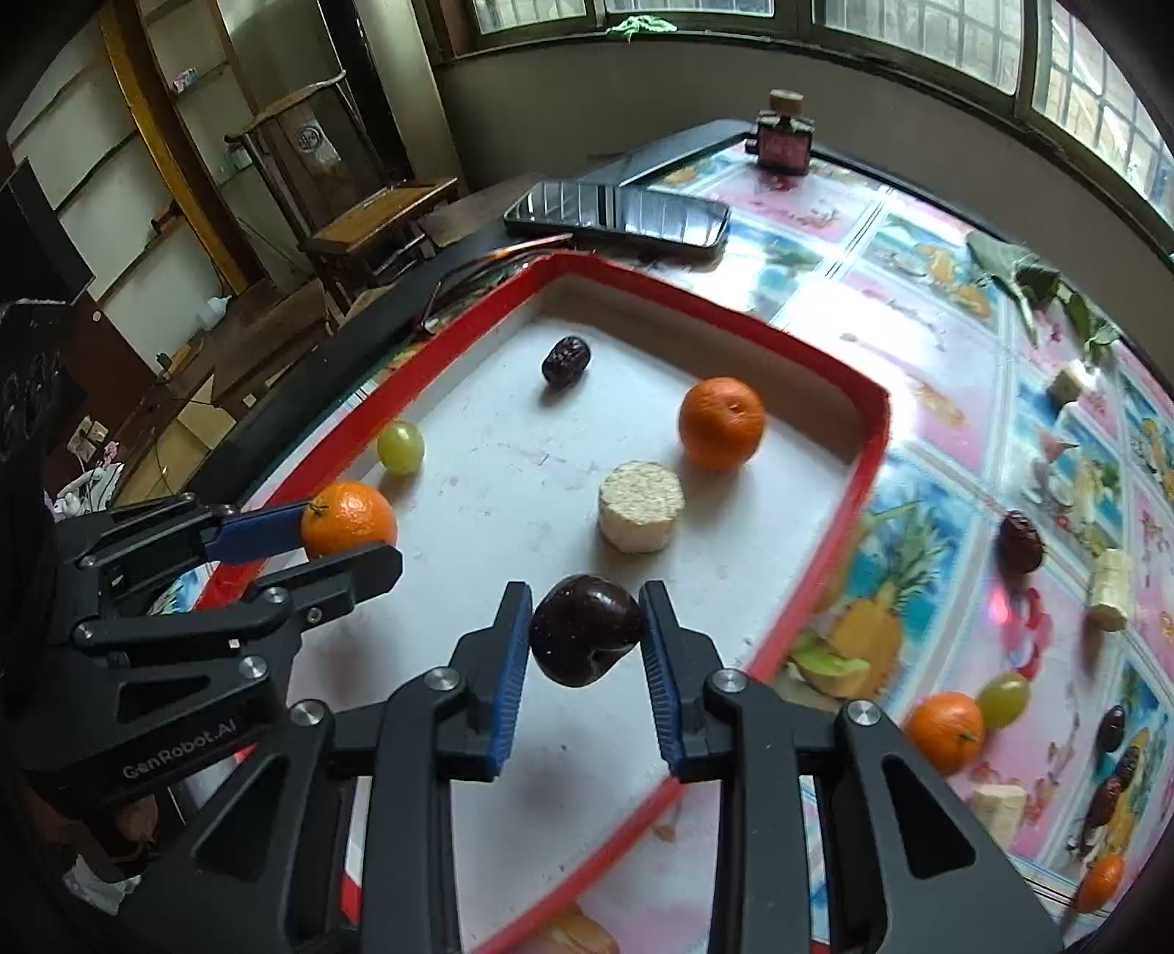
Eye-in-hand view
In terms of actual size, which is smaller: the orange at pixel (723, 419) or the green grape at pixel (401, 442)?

the green grape

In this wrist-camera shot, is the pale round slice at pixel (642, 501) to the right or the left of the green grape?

right

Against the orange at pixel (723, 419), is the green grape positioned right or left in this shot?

left

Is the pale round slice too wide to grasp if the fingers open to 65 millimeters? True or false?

false

